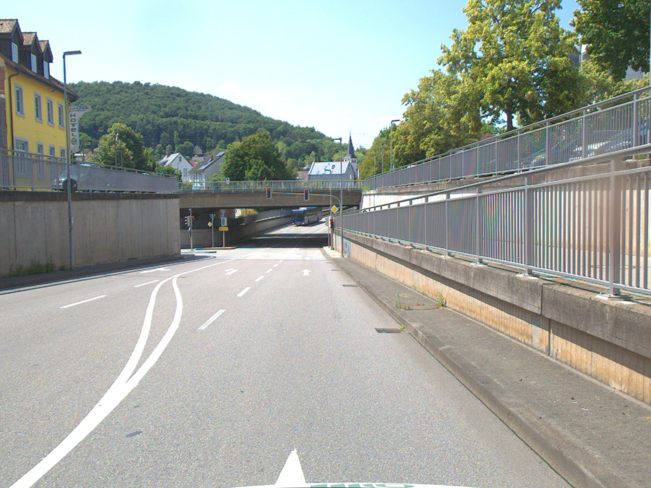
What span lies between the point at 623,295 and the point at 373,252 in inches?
868

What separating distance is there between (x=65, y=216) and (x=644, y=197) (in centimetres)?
2481

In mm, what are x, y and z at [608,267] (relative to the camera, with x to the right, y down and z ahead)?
(2759, 219, 6401)

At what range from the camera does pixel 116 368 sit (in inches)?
301

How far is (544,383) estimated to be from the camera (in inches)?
246

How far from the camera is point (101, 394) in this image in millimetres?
6534

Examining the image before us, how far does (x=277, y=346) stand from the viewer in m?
9.26

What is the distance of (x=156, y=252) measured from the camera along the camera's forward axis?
4254 centimetres

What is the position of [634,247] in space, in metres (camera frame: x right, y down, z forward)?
(2.75, 0.03, 5.84)

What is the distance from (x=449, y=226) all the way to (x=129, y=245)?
26.5 meters

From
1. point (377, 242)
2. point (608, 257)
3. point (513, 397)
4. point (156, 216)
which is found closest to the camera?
point (513, 397)

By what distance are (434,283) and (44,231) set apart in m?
16.2

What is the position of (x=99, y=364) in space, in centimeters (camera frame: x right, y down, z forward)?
(-270, 137, 785)

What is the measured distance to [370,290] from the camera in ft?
60.0

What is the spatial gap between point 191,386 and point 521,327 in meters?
4.44

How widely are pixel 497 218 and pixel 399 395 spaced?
440 cm

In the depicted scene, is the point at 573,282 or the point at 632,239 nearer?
the point at 632,239

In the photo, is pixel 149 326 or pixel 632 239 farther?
pixel 149 326

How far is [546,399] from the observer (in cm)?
571

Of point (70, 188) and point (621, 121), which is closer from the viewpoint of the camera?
point (621, 121)

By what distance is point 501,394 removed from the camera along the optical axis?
234 inches

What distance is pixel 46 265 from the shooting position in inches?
969

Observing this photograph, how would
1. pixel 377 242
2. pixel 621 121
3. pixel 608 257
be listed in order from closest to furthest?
pixel 608 257, pixel 621 121, pixel 377 242
